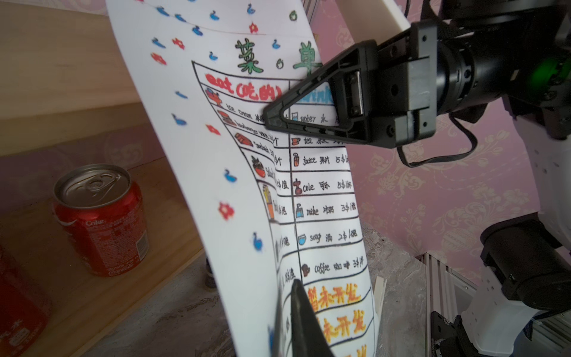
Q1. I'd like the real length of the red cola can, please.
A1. 11.9 cm.

